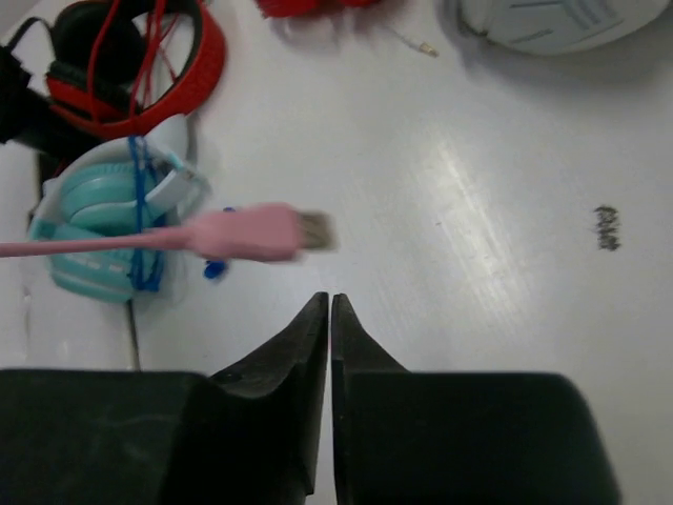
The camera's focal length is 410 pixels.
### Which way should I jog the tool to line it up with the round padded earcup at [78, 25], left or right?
left

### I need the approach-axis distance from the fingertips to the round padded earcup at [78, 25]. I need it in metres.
0.355 m

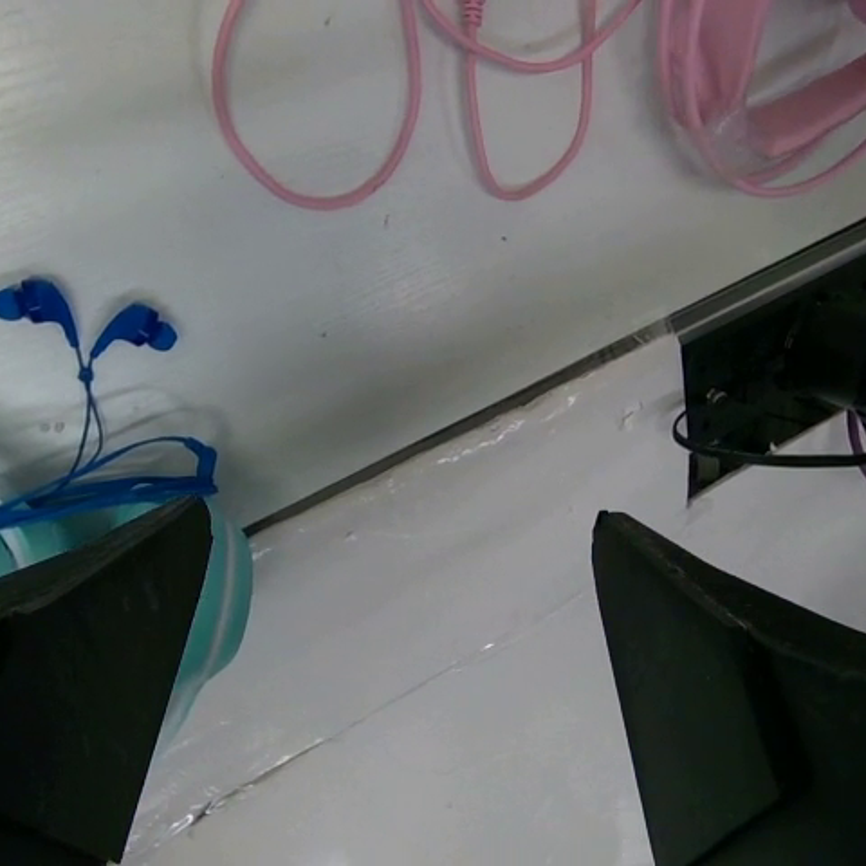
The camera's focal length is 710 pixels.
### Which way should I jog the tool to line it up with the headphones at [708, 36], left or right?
right

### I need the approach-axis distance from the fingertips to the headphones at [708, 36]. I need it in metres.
0.265 m

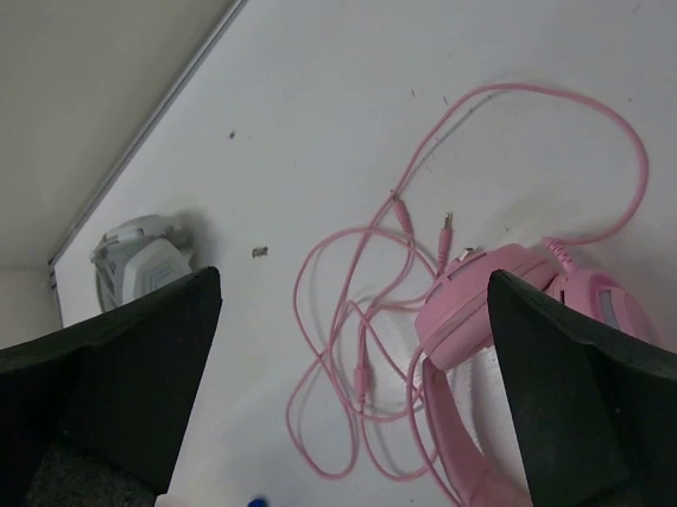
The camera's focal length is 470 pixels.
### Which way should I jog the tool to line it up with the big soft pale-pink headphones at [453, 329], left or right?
right

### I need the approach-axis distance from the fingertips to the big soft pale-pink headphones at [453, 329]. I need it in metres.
0.057 m

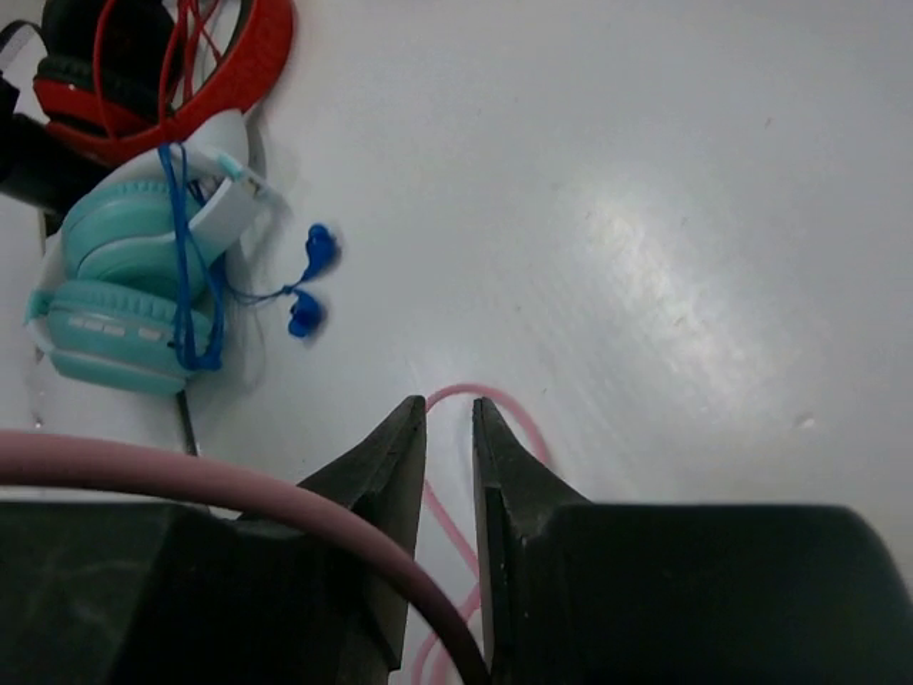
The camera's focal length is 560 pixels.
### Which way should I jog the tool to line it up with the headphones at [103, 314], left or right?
left

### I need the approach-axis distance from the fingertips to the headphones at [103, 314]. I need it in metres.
0.109 m

